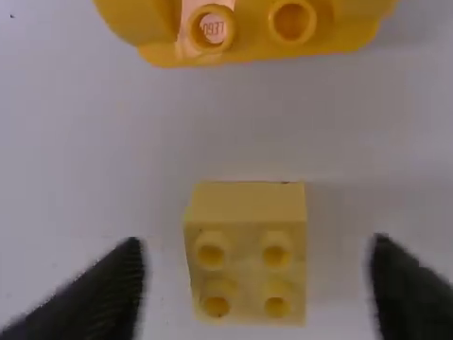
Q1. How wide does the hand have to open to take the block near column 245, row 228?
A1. 29 mm

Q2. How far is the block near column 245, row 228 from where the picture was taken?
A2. 89 mm

